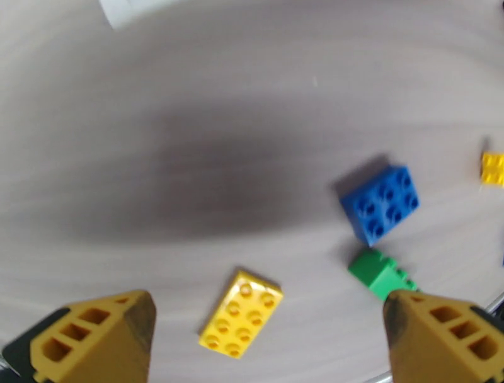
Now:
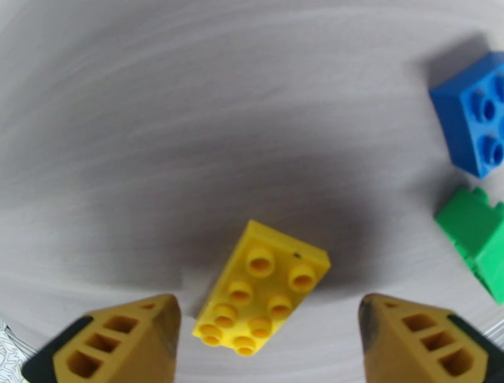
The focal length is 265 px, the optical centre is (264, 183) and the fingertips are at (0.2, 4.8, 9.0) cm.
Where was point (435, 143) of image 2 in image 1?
[345, 226]
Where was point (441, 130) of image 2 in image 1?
[348, 219]
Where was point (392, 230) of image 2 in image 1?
[321, 277]
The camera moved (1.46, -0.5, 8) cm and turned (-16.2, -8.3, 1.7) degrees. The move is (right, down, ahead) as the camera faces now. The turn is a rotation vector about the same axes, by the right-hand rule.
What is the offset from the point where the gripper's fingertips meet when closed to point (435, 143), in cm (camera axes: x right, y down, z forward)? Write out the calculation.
Match in image 1: (345, 226)
Lens distortion: too large to triangulate
Depth: about 8.1 cm
Right of the camera: about 6.3 cm
Down from the camera: about -1.5 cm
Offset = (right, down, depth) - fingertips = (6.3, -1.5, 8.1) - (0.2, 4.8, 9.0) = (6.1, -6.3, -0.9) cm
Would the fingertips close on that exact spot? no
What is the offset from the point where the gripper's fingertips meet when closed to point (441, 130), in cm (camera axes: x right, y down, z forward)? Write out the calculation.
Match in image 1: (348, 219)
Lens distortion: too large to triangulate
Depth: about 7.9 cm
Right of the camera: about 6.6 cm
Down from the camera: about -2.0 cm
Offset = (right, down, depth) - fingertips = (6.6, -2.0, 7.9) - (0.2, 4.8, 9.0) = (6.4, -6.8, -1.1) cm
Would the fingertips close on that exact spot? no
